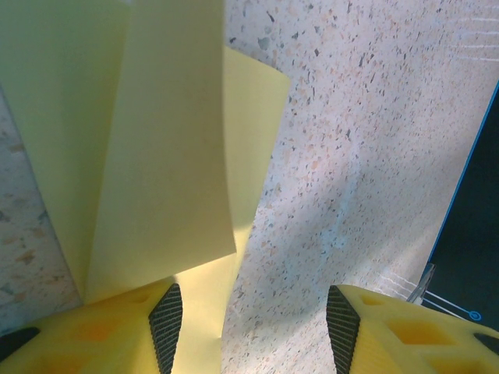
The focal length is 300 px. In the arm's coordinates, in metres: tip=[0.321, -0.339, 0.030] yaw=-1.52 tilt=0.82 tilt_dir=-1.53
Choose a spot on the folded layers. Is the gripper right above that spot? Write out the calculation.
Folded layers: at (157, 156)
Going straight down, the gripper lands at: (214, 269)
Offset right in the picture ≈ -0.014 m
Offset up in the picture ≈ 0.046 m
Picture right, in the arm's axes = (cos(yaw), sin(yaw)) = (cos(-1.52), sin(-1.52)) = (0.051, -0.999)
Picture up, in the arm's axes = (-sin(yaw), cos(yaw)) = (0.999, 0.051)
Move = offset right * picture right + offset up * picture up = -0.014 * (0.051, -0.999) + 0.046 * (0.999, 0.051) = (0.045, 0.016) m
Goal = tip + move = (0.321, -0.339) + (0.045, 0.016) = (0.366, -0.323) m
Distance to move = sqrt(0.045^2 + 0.016^2) = 0.048 m
Lined up (within 0.02 m)? 0.048 >= 0.02, so no
